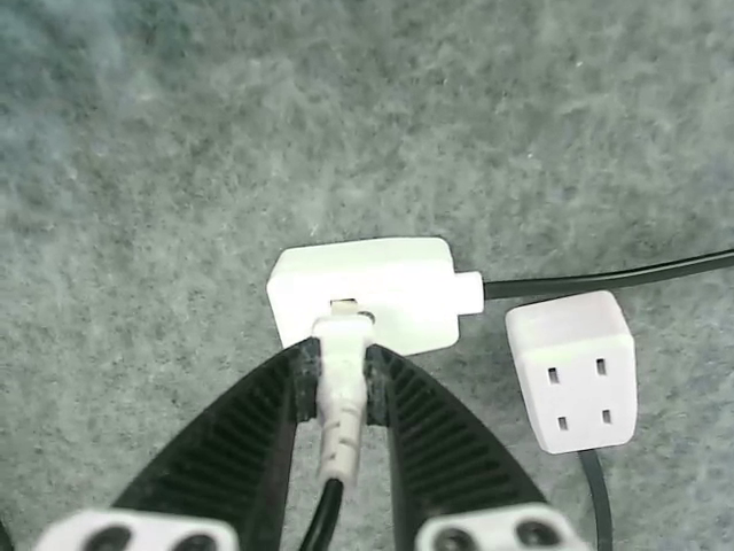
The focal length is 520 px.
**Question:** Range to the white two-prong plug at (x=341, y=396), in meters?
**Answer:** Around 0.115 m

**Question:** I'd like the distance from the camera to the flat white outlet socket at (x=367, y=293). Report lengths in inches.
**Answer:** Around 5.3 in

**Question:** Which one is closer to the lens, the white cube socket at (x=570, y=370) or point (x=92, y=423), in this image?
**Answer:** The white cube socket at (x=570, y=370)

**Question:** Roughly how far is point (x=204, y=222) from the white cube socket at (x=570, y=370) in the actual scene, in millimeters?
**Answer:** Around 107 mm

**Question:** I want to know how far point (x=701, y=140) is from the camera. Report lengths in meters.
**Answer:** Around 0.129 m

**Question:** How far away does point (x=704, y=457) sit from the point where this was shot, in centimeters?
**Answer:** Around 17.8 cm

